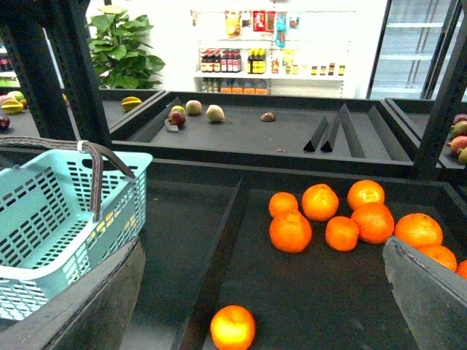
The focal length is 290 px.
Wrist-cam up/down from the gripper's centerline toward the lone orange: down
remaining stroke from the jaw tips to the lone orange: 8 inches
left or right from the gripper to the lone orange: left
